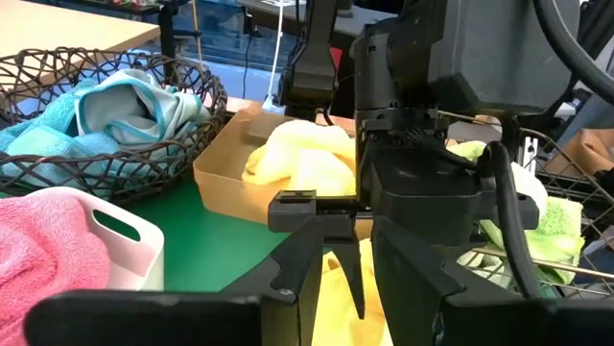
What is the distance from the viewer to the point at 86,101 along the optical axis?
321 millimetres

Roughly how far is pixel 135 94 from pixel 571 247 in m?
0.510

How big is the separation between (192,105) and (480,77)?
29.1cm

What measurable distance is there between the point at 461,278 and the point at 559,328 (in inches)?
1.17

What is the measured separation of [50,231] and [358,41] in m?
0.270

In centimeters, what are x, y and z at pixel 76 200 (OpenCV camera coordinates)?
(-20.7, 2.1, 27.3)

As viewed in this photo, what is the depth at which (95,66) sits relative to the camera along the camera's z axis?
1.590ft

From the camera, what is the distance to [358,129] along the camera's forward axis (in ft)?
0.697

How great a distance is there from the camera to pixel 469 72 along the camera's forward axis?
0.124 meters

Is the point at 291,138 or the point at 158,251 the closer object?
the point at 158,251

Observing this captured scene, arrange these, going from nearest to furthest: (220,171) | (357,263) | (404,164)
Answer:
(404,164) < (357,263) < (220,171)

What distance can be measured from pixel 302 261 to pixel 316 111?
1.535ft

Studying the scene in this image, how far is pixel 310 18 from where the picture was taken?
42.6 cm

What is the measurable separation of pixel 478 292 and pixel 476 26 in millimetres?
108

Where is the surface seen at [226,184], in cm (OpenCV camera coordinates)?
(-9.6, 0.9, 35.9)

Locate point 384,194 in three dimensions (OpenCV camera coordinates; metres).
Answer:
(0.037, 0.009, 0.156)

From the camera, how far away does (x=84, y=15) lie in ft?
3.044

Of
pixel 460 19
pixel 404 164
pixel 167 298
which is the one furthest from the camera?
pixel 404 164

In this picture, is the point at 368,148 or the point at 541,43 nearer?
the point at 541,43

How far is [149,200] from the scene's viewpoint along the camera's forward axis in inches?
15.72

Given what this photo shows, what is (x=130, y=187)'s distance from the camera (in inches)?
13.43

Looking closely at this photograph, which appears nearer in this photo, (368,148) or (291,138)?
(368,148)

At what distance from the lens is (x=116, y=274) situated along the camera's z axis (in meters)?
0.304
